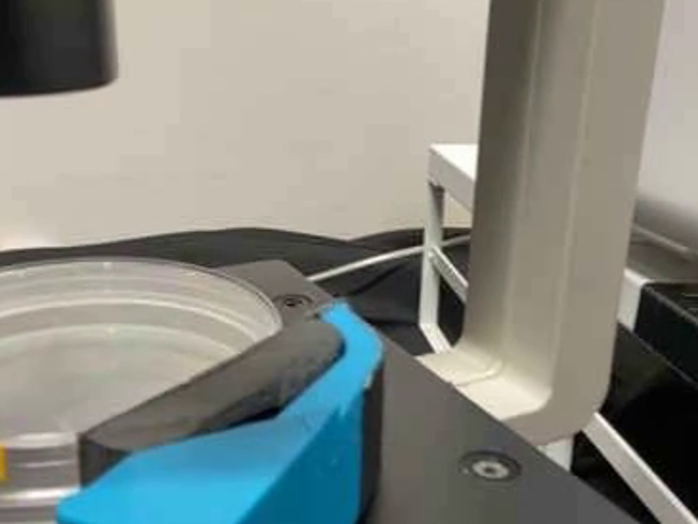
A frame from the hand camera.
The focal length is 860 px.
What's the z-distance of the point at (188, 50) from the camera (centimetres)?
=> 73.4 centimetres
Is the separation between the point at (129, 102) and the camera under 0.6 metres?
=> No
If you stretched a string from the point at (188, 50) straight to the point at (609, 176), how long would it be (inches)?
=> 23.4 inches
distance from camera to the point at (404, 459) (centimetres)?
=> 17.5 centimetres
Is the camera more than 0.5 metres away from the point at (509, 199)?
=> No
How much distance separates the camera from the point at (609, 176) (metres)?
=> 0.198 metres
